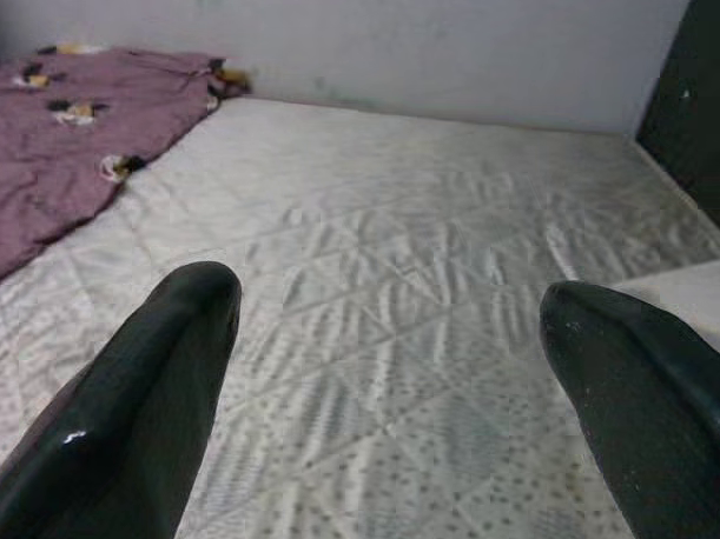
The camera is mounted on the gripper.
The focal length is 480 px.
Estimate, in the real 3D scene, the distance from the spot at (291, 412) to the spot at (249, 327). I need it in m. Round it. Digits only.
0.14

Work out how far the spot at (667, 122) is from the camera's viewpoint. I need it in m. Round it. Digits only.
1.08

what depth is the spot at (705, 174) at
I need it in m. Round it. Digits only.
0.92

